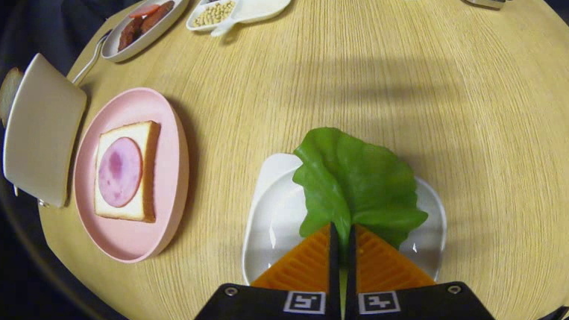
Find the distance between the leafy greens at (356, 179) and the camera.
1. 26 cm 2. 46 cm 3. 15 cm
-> 3.
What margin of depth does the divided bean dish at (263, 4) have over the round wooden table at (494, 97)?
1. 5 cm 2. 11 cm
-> 2.
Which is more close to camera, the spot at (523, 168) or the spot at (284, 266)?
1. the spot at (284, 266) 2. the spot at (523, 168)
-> 1.
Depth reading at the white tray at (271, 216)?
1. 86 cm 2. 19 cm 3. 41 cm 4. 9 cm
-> 2.
